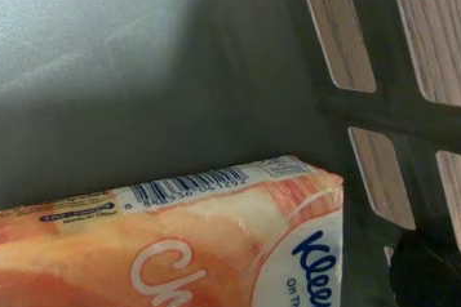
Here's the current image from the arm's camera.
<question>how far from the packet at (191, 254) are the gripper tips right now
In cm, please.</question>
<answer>Close to 1.7 cm.</answer>
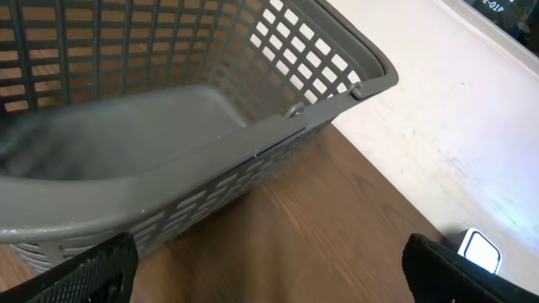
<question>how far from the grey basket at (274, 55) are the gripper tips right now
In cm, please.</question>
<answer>Close to 40.4 cm.</answer>
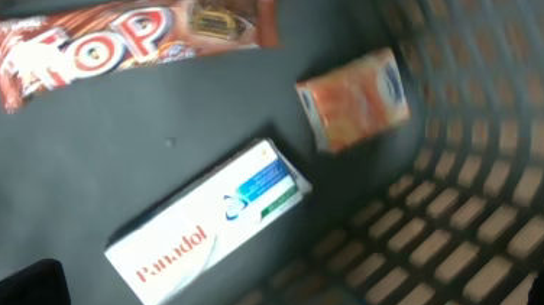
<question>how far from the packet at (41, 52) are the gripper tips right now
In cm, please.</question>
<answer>Close to 22.8 cm.</answer>
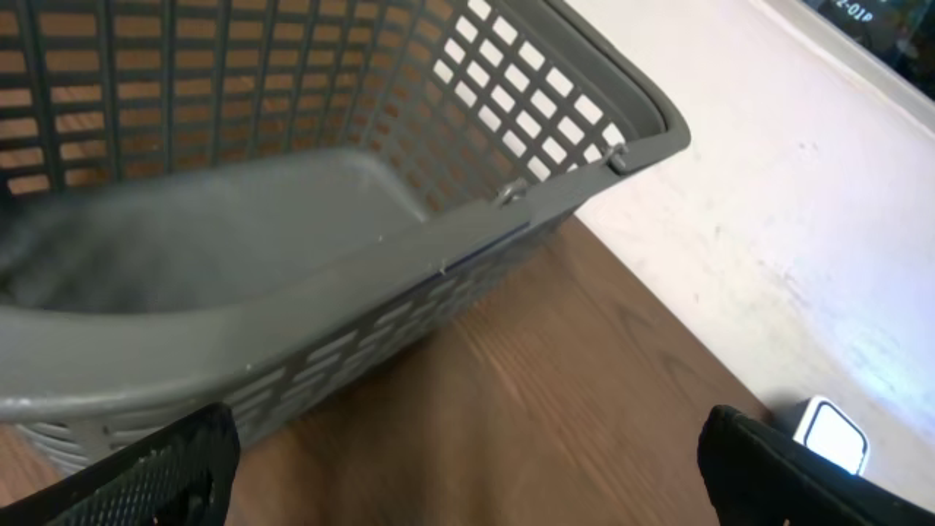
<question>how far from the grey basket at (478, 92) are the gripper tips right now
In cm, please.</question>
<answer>Close to 39.3 cm.</answer>
